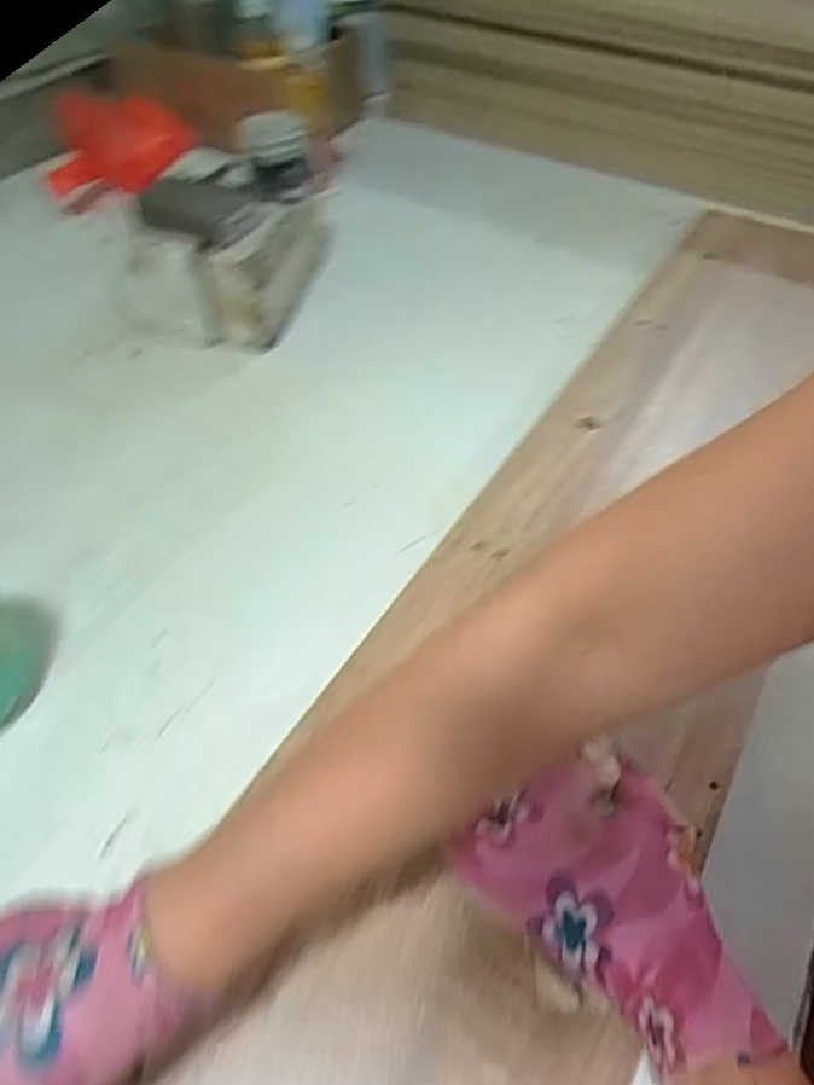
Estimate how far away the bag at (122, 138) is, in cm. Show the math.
Endpoints: (62, 138), (196, 138)
Actual size: about 18.1 cm
Size in the image = 196 - 62 = 134 px
Focal length: about 710 px
Distance from the camera = focal length * actual size / size in the image = 710 * 18.1 / 134 = 95.9 cm
